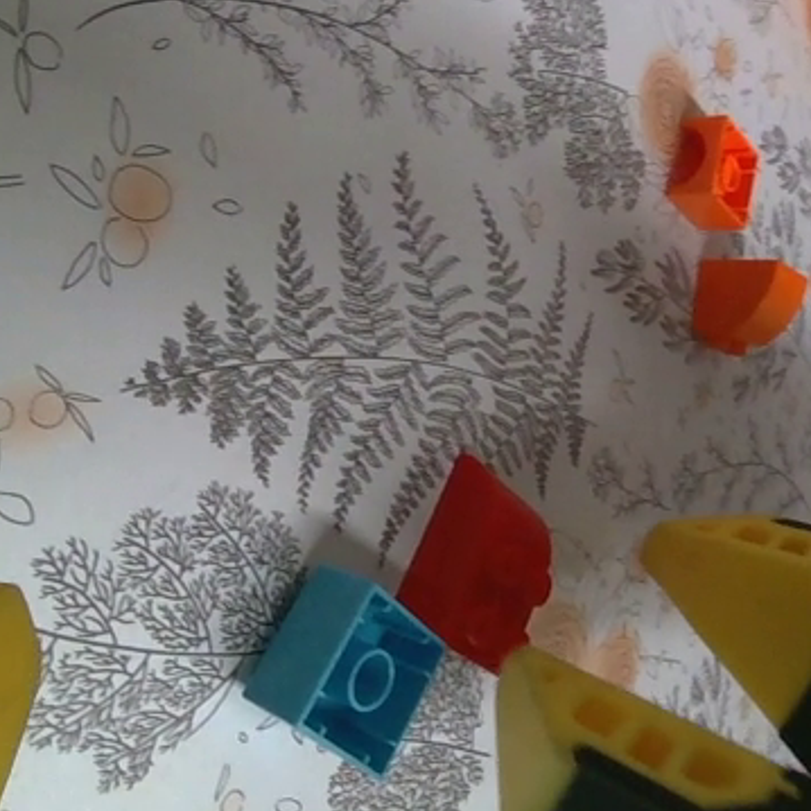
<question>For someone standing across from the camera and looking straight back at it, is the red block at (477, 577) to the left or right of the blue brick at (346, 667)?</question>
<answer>left</answer>
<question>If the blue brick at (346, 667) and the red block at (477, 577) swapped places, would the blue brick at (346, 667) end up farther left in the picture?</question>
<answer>no</answer>
